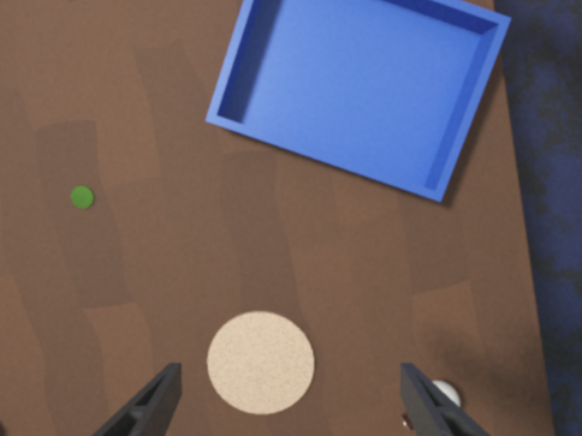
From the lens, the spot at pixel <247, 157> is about 39.0cm away.
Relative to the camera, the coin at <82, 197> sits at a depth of 39.6cm.
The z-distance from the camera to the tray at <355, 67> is 37.2cm.
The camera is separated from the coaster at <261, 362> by 41.9cm.
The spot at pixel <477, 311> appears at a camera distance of 41.2cm.
